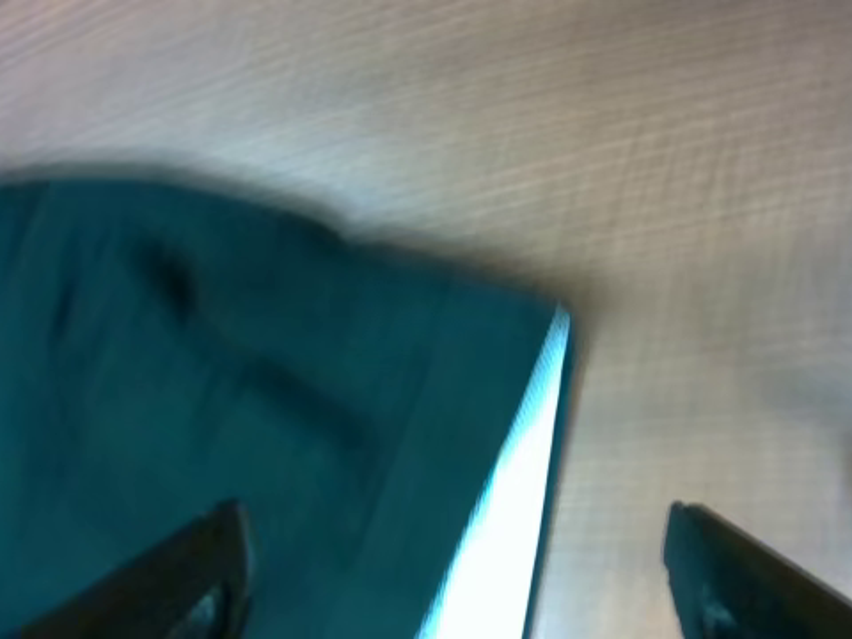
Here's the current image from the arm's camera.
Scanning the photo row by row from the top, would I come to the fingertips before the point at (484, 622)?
yes
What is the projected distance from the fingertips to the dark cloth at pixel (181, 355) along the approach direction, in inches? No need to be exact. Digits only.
6
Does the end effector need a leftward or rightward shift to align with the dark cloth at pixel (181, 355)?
left
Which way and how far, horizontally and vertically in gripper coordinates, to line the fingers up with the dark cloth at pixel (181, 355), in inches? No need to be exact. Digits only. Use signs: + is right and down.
(-5, 2)
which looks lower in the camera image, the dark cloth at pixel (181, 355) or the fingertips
the fingertips
